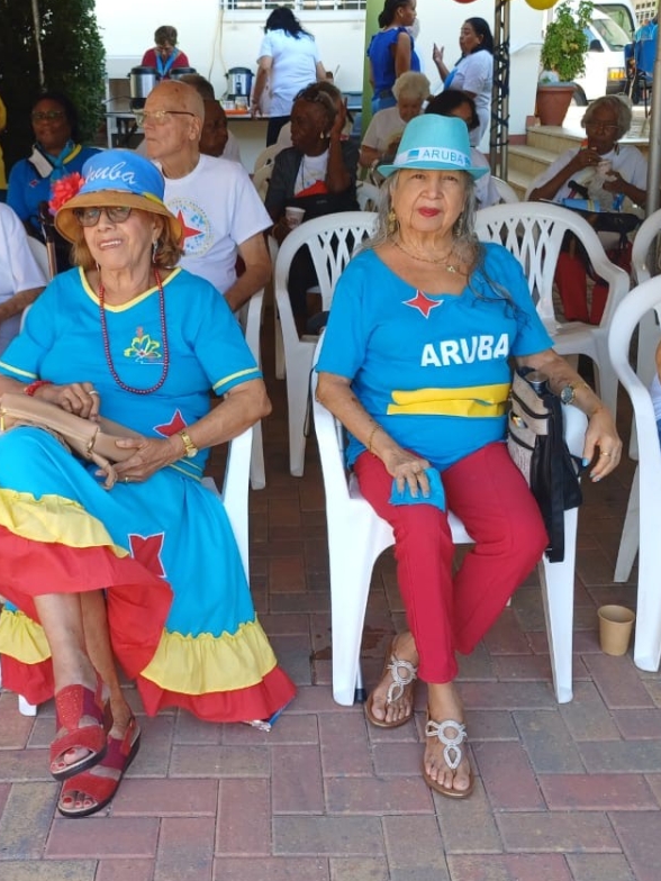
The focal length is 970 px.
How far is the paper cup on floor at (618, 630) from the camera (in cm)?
255.5
